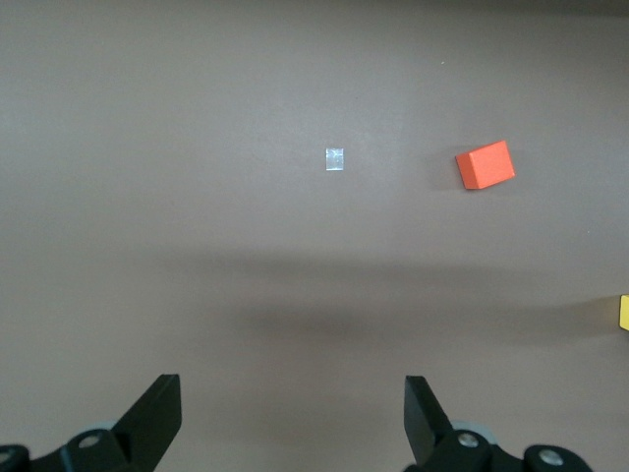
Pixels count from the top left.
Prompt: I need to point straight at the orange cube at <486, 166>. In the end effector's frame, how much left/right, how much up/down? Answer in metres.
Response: Move the gripper 0.224 m to the right and 0.127 m up.

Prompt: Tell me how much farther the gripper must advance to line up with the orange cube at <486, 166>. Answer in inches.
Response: Still 13.0 in.

